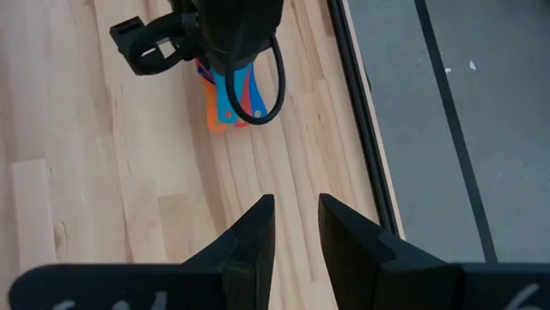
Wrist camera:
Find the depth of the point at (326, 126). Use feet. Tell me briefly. Roughly 1.6 feet from the viewpoint.
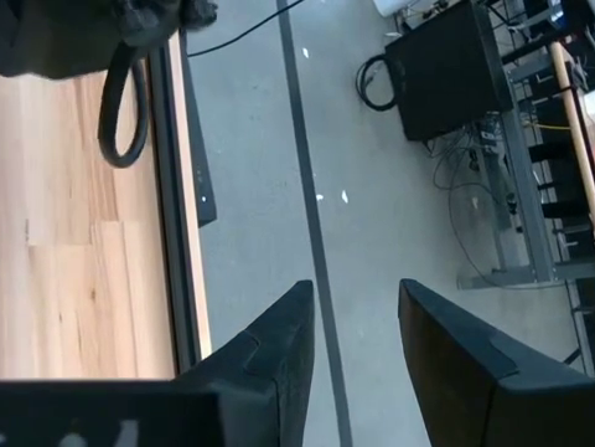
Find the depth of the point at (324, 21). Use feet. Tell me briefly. Roughly 6.9 feet from the viewpoint.
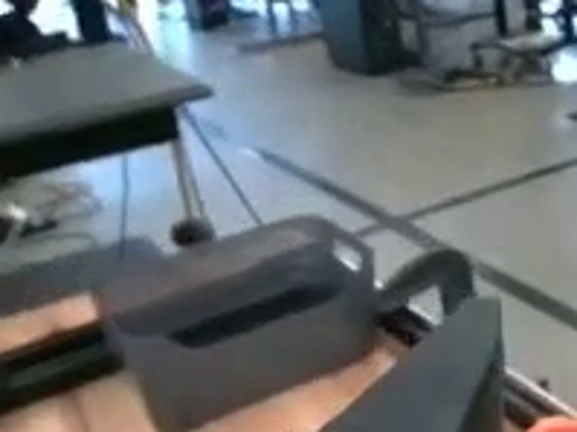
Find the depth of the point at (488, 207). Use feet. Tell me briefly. Roughly 10.9 feet from the viewpoint.
